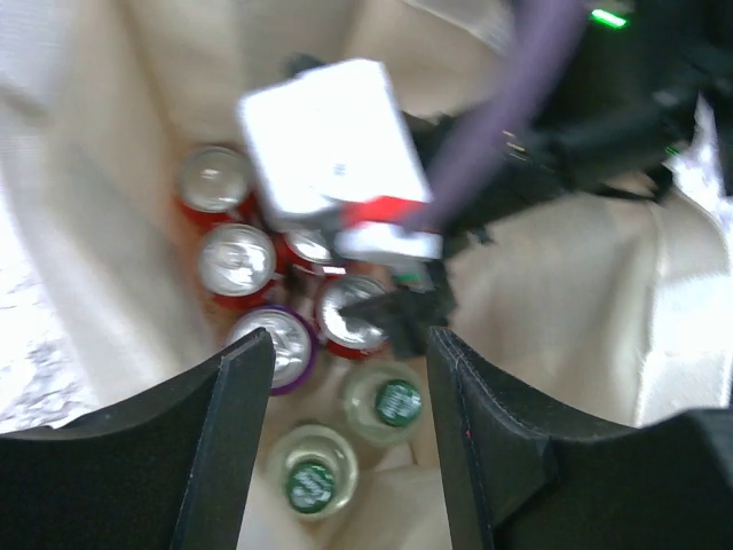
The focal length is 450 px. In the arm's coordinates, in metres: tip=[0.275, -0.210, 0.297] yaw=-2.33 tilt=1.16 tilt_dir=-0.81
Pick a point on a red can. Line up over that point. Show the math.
Red can: pixel (349, 338)
Going straight down, the gripper lands at: (331, 383)
Gap right in the picture: about 0.011 m
Gap up in the picture: about 0.026 m
Picture right, in the arm's axes = (cos(yaw), sin(yaw)) = (cos(-2.33), sin(-2.33)) = (-0.688, -0.725)
Picture up, in the arm's axes = (-sin(yaw), cos(yaw)) = (0.725, -0.688)
Move = gap right * picture right + gap up * picture up = 0.011 * (-0.688, -0.725) + 0.026 * (0.725, -0.688) = (0.011, -0.026) m
Target = tip + move = (0.275, -0.210) + (0.011, -0.026) = (0.286, -0.236) m
Distance to move = sqrt(0.011^2 + (-0.026)^2) = 0.028 m
Lined up already (within 0.02 m)? 0.028 >= 0.02, so no
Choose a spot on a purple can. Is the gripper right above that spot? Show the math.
Purple can: pixel (291, 332)
Going straight down, the gripper lands at: (331, 383)
Gap right in the picture: about -0.030 m
Gap up in the picture: about 0.030 m
Picture right, in the arm's axes = (cos(yaw), sin(yaw)) = (cos(-2.33), sin(-2.33)) = (-0.688, -0.725)
Picture up, in the arm's axes = (-sin(yaw), cos(yaw)) = (0.725, -0.688)
Move = gap right * picture right + gap up * picture up = -0.030 * (-0.688, -0.725) + 0.030 * (0.725, -0.688) = (0.042, 0.001) m
Target = tip + move = (0.275, -0.210) + (0.042, 0.001) = (0.317, -0.209) m
Distance to move = sqrt(0.042^2 + 0.001^2) = 0.042 m
Lined up (within 0.02 m)? 0.042 >= 0.02, so no
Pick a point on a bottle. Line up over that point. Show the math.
Bottle: pixel (312, 463)
Going straight down, the gripper lands at: (331, 383)
Gap right in the picture: about -0.013 m
Gap up in the picture: about -0.052 m
Picture right, in the arm's axes = (cos(yaw), sin(yaw)) = (cos(-2.33), sin(-2.33)) = (-0.688, -0.725)
Picture up, in the arm's axes = (-sin(yaw), cos(yaw)) = (0.725, -0.688)
Move = gap right * picture right + gap up * picture up = -0.013 * (-0.688, -0.725) + (-0.052) * (0.725, -0.688) = (-0.029, 0.045) m
Target = tip + move = (0.275, -0.210) + (-0.029, 0.045) = (0.246, -0.165) m
Distance to move = sqrt((-0.029)^2 + 0.045^2) = 0.054 m
Lined up already (within 0.02 m)? 0.054 >= 0.02, so no
